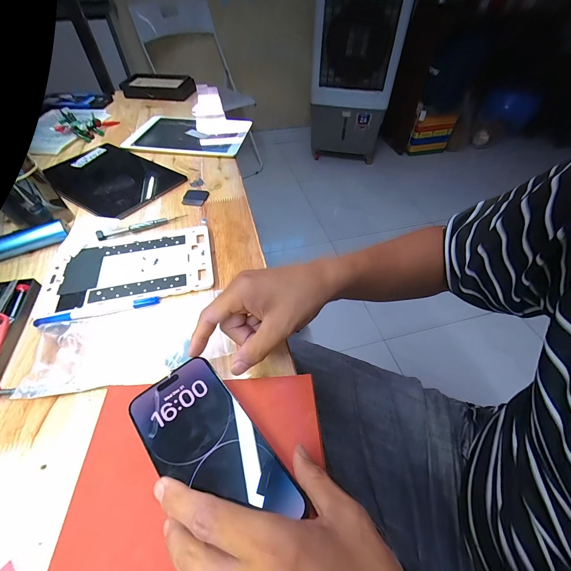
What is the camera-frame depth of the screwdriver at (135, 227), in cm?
42.5
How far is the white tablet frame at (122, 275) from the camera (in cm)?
37.6
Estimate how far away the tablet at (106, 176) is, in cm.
50.8
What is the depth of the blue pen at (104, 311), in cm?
32.4
